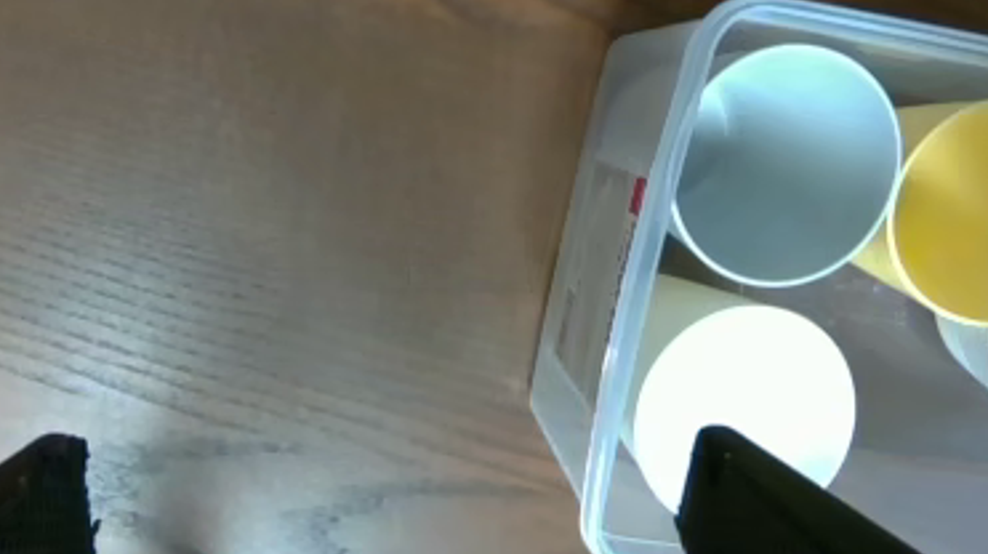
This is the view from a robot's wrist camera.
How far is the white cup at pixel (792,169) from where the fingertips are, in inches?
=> The Euclidean distance from the gripper fingertips to the white cup at pixel (792,169) is 10.5 in.
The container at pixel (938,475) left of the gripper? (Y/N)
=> N
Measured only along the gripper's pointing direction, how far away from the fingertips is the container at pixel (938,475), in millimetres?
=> Measured along the approach axis, the fingertips are short of the container at pixel (938,475) by 222 mm.
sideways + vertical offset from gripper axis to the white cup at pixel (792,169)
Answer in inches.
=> The sideways and vertical offset from the gripper's axis to the white cup at pixel (792,169) is 6.0 in to the right and 2.5 in down.
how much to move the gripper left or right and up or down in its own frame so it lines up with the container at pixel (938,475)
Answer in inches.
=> Aligning the claw with the container at pixel (938,475) in the gripper frame takes 10.3 in to the right and 9.0 in down.
